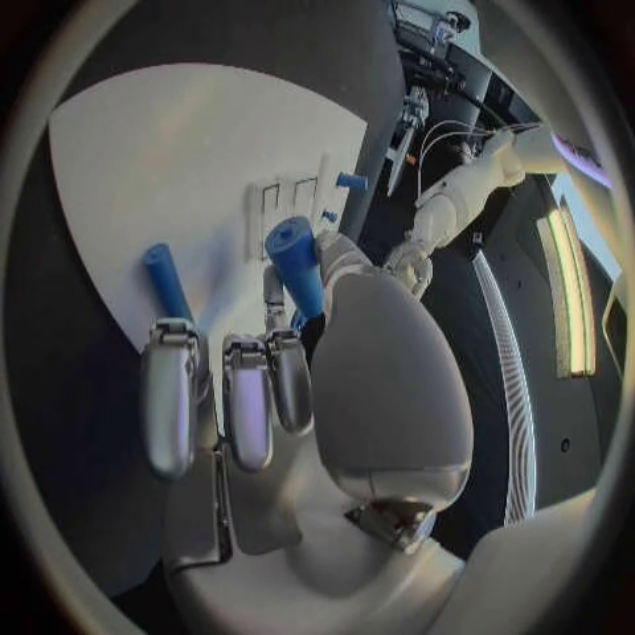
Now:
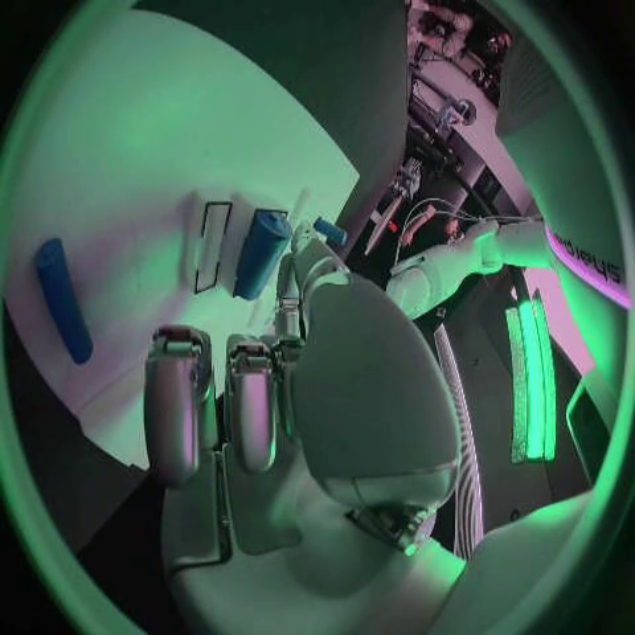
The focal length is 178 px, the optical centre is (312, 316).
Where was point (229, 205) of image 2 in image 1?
[277, 186]
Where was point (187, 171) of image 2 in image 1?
[241, 172]
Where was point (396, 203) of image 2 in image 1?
[409, 133]
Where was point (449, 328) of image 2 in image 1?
[488, 253]
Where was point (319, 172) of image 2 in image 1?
[333, 136]
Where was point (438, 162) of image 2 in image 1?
[440, 83]
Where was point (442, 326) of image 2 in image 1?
[481, 252]
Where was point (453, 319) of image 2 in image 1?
[491, 241]
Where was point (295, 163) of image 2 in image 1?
[313, 137]
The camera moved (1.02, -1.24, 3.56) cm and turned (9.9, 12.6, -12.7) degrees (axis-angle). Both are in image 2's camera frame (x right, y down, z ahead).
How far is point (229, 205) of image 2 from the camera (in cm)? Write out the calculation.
Match in image 1: (277, 186)
Lens distortion: too large to triangulate
Depth by eye ≈ 9.0 cm
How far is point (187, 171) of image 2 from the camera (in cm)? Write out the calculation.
Match in image 1: (241, 172)
Lens distortion: too large to triangulate
Depth by eye ≈ 6.5 cm
